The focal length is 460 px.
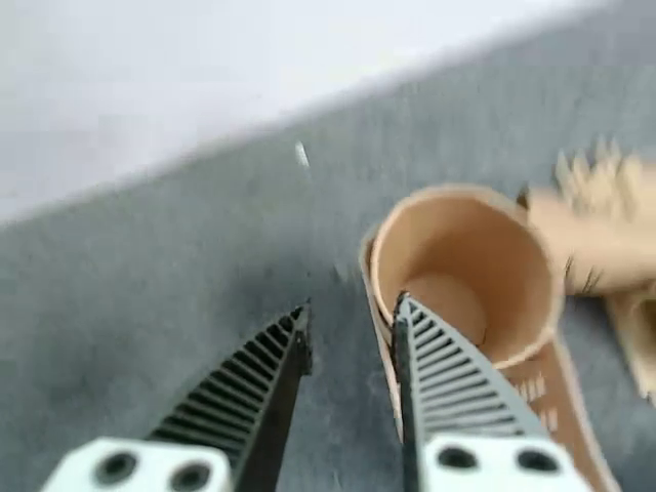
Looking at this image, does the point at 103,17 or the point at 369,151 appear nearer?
the point at 103,17

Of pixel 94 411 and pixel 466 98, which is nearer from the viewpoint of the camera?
pixel 94 411

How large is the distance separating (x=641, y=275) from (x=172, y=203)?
0.385m

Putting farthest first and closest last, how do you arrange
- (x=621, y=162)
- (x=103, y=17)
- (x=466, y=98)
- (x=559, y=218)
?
(x=466, y=98)
(x=621, y=162)
(x=103, y=17)
(x=559, y=218)

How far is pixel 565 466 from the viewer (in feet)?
0.236

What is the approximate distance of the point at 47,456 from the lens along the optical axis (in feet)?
1.197

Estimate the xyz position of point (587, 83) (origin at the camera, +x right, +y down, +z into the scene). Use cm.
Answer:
(24.2, -15.0, 43.1)

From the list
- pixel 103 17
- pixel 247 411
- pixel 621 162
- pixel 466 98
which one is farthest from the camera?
pixel 466 98

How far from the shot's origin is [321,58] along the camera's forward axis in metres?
0.453

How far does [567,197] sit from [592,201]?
1.9 cm

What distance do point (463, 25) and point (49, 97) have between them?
1.297 ft

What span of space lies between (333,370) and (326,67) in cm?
29.4

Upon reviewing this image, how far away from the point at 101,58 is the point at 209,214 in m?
0.152

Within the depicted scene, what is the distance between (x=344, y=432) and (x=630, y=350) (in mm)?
212

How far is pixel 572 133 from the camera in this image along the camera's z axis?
0.412m

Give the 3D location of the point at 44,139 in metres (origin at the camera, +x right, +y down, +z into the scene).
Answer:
(-0.245, -0.092, 0.403)

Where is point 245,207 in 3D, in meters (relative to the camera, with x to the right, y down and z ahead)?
(-0.077, -0.036, 0.433)

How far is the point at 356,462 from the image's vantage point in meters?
0.331

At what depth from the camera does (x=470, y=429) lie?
3.23 inches

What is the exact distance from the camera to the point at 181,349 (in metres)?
0.385

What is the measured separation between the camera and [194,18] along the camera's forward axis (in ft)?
1.208

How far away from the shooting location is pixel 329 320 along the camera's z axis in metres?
0.377
